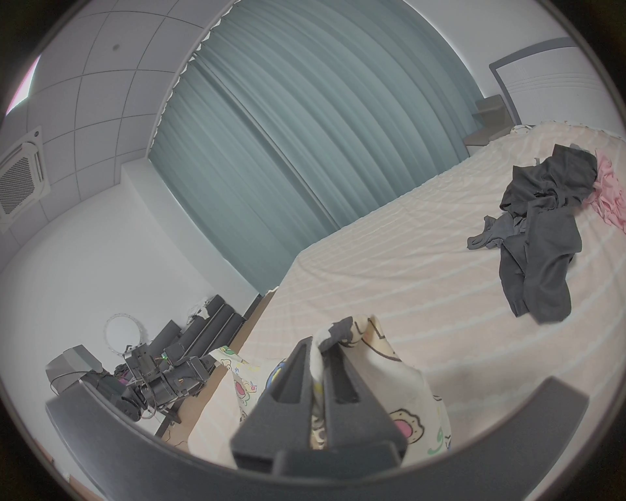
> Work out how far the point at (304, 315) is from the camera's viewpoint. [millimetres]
I'd estimate 656 millimetres.
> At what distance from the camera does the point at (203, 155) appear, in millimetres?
About 1520 millimetres from the camera.
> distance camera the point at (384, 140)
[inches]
It's roughly 42.1 inches from the lens.
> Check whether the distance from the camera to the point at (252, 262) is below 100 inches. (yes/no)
Yes
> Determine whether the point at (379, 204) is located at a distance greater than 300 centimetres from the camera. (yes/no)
No
